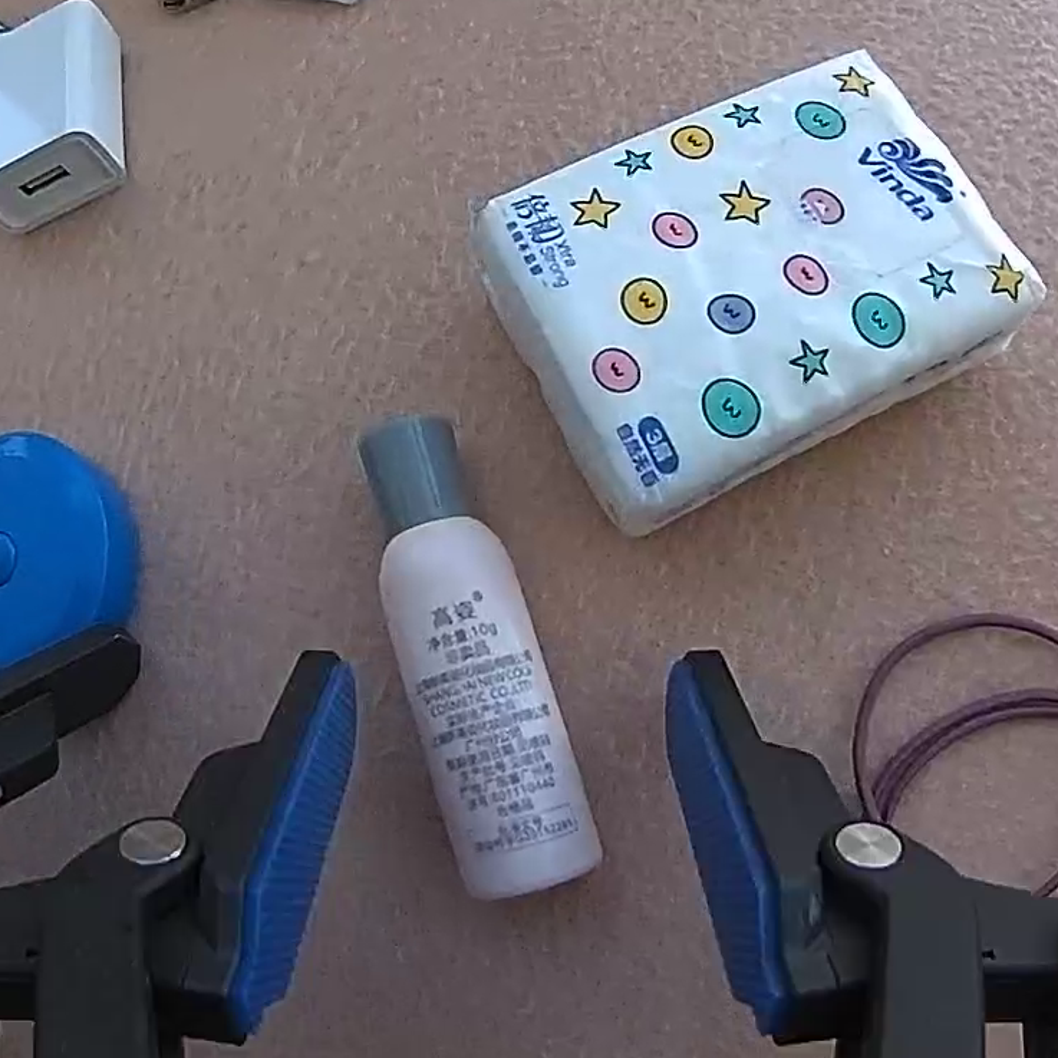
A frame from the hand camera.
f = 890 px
To grasp the small bottle at (x=483, y=672), the gripper must open about 20 mm.
The z-distance from the camera to the small bottle at (x=483, y=672) is 119 mm.
